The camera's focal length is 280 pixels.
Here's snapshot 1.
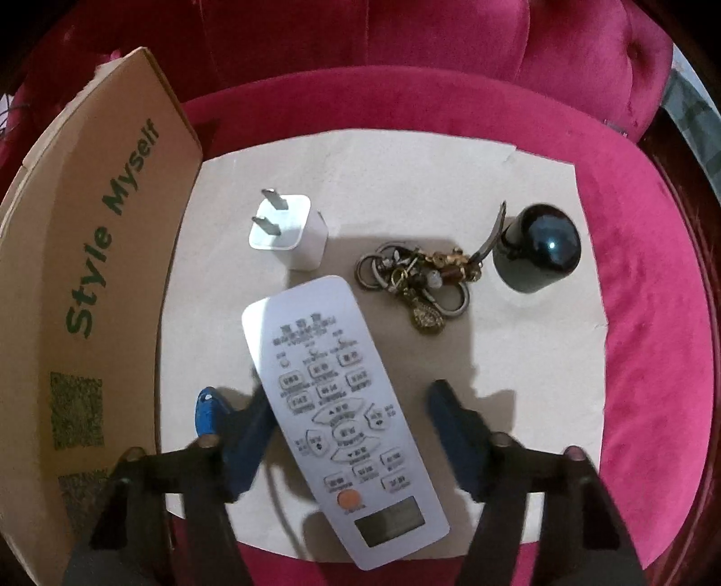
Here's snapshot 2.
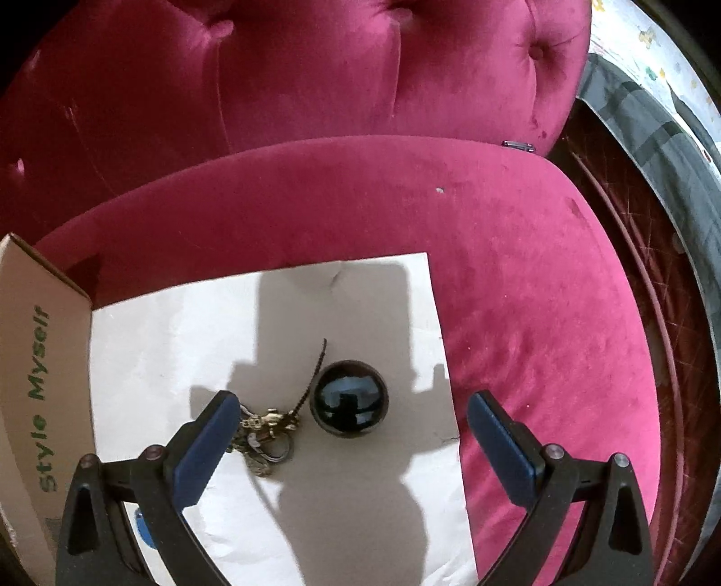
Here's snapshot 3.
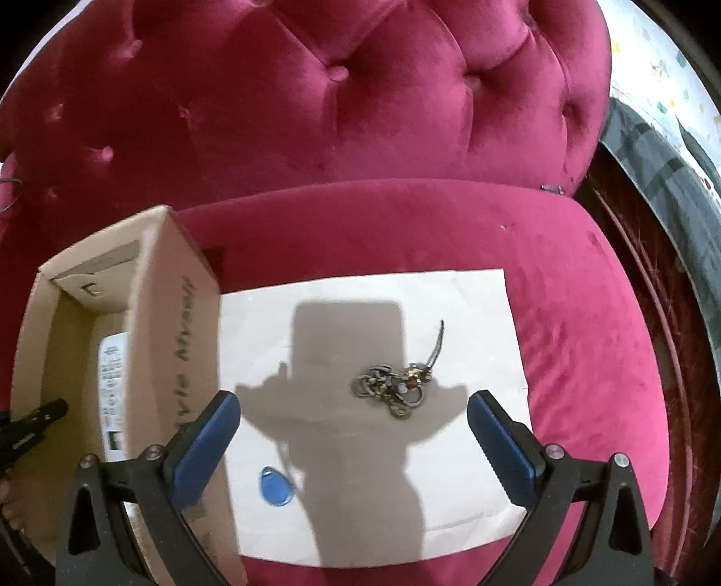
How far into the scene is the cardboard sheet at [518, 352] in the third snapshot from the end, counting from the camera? 12.2 centimetres
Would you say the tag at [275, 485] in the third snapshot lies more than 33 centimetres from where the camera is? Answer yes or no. no
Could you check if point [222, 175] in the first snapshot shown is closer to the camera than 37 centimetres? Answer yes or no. yes
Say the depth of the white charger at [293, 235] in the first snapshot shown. 11.3 centimetres
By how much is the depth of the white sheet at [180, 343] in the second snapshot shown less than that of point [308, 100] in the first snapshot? 2.9 centimetres
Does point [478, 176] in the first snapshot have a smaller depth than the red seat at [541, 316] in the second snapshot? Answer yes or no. yes
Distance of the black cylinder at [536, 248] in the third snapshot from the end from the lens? 10.0 centimetres
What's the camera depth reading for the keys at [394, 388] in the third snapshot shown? 21.1 centimetres
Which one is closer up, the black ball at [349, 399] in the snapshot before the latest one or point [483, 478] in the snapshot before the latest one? the black ball at [349, 399] in the snapshot before the latest one
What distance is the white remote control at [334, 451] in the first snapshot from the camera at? 9.8 centimetres
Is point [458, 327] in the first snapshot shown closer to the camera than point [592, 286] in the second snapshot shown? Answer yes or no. yes
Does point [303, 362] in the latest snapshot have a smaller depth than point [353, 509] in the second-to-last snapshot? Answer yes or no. no
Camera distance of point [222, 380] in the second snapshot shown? 15.3 centimetres
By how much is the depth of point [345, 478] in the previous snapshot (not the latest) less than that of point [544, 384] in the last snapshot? 7.5 centimetres
